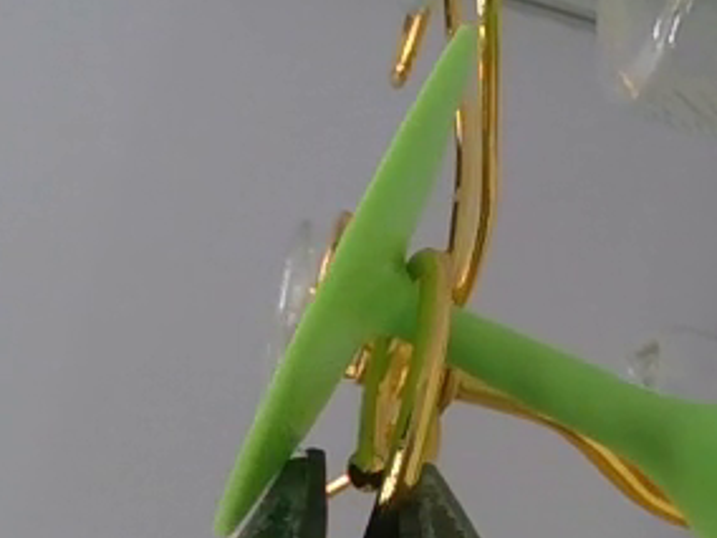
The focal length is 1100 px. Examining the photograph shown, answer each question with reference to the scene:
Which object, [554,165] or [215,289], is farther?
[554,165]

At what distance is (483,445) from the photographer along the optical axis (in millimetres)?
687

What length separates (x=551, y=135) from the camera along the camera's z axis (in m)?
0.732

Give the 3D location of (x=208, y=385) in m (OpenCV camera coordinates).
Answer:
(-0.091, 0.071, 0.663)

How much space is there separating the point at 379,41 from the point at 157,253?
0.200 metres

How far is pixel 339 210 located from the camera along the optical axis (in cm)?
69.5

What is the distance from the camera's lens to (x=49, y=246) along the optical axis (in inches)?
26.18

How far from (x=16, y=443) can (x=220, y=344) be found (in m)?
0.132

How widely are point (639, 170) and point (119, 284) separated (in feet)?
1.147

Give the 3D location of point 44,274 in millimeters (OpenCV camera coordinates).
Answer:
(-188, 4, 662)

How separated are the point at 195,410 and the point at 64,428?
0.077 meters

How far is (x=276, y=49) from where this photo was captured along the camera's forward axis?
2.328ft

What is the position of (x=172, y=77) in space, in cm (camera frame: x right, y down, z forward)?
(-11.6, -11.9, 69.6)

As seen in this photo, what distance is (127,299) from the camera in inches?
26.23

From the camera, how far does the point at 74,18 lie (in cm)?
69.5

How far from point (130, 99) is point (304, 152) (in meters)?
0.112

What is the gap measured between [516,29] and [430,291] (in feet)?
2.072

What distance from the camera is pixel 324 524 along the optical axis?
114 mm

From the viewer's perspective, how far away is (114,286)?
66.6cm
